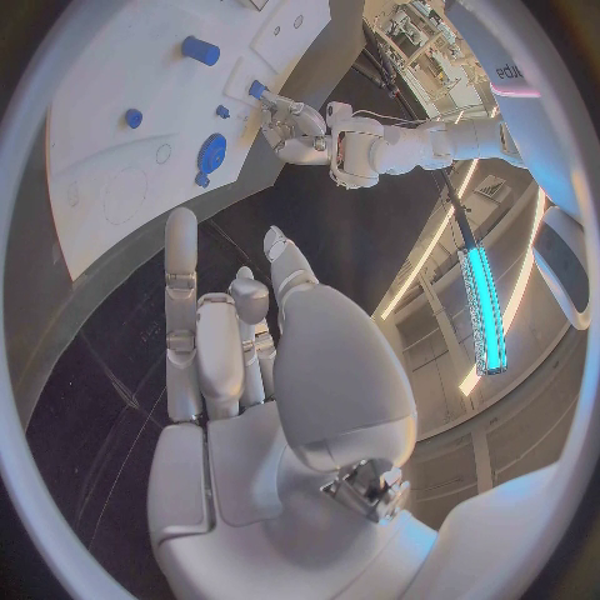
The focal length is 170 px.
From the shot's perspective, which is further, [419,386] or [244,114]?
[419,386]

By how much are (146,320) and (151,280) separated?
0.162m

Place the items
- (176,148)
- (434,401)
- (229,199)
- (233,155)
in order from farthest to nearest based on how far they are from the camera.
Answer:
(434,401)
(229,199)
(233,155)
(176,148)

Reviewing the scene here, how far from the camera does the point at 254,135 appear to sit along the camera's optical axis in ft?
1.057

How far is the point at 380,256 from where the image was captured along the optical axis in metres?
1.142

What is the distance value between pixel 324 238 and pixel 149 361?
3.699 feet

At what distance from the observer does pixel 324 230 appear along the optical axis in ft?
3.511

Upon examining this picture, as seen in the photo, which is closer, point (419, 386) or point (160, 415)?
point (160, 415)

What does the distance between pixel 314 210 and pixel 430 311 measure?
2.484 metres

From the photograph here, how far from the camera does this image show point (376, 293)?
1.236m

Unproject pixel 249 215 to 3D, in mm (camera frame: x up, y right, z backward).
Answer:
(435, -285, -1020)

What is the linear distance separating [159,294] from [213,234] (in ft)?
1.412

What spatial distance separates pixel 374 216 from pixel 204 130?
1143 mm

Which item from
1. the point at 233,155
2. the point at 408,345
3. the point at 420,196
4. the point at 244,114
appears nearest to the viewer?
the point at 244,114

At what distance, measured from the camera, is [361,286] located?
1.226 metres

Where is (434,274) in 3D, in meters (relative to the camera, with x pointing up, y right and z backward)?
(0.420, 2.919, -2.765)

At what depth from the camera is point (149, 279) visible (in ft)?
2.090

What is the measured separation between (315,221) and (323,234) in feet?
0.277

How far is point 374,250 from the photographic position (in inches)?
44.44

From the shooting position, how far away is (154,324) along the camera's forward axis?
61.5 cm

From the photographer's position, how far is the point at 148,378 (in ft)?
1.748

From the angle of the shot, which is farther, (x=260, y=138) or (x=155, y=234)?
(x=260, y=138)

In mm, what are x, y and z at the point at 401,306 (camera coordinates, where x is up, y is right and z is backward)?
(-108, 2015, -2763)
